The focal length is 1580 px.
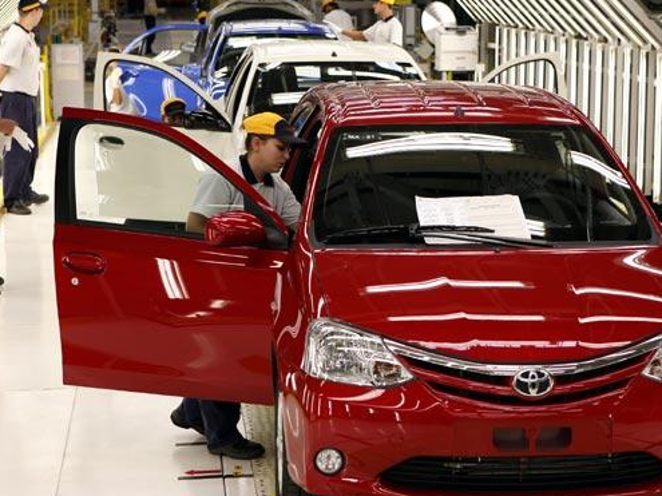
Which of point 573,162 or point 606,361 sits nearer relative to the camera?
point 606,361

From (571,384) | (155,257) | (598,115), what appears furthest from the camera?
(598,115)

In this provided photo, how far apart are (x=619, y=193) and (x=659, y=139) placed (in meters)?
7.36

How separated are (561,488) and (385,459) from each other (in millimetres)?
588

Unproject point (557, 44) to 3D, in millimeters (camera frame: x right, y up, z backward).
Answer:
(2634, 2369, -18301)

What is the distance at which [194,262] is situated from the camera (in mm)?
6177

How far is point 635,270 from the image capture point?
562cm

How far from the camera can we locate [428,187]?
20.0ft

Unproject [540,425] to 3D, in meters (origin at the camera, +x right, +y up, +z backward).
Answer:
(0.67, -0.57, -5.01)

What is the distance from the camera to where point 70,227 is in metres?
6.30

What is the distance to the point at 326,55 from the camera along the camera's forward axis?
38.6 ft

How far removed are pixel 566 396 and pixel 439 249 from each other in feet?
2.95

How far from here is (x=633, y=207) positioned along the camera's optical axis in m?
6.10

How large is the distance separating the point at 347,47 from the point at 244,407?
192 inches

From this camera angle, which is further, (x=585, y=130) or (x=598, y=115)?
(x=598, y=115)

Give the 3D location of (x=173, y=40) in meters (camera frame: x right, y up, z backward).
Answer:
(-3.51, 4.61, -35.10)

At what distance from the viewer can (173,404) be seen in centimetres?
776

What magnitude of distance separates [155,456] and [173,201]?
7.78 m

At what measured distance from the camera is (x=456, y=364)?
505 cm

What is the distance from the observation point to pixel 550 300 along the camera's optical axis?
17.5ft

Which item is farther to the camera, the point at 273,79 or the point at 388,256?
the point at 273,79

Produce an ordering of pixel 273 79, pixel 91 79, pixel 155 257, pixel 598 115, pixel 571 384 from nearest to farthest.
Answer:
pixel 571 384 → pixel 155 257 → pixel 273 79 → pixel 598 115 → pixel 91 79

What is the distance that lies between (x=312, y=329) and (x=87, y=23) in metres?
31.7
